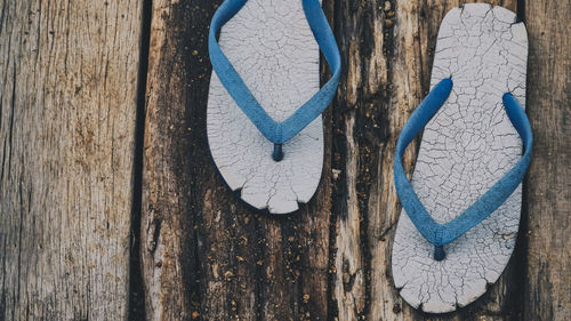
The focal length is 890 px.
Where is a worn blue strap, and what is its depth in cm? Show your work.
Position in the image: (479, 205)
Edge pixels: (428, 241), (506, 93)
Size in the image = sqrt((506 - 428)^2 + (241 - 93)^2) = 167 px
Actual size ≈ 14.1 cm
Distance from the camera = focal length * actual size / size in the image = 890 * 14.1 / 167 = 75.1 cm
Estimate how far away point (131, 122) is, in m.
0.80
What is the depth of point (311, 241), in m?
0.78
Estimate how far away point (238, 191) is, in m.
0.78
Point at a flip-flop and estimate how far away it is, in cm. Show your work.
Position in the image: (465, 163)
Edge pixels: (437, 312), (490, 6)
Size in the image = sqrt((490 - 437)^2 + (312 - 6)^2) = 311 px
Actual size ≈ 27.9 cm
Distance from the camera = focal length * actual size / size in the image = 890 * 27.9 / 311 = 79.8 cm
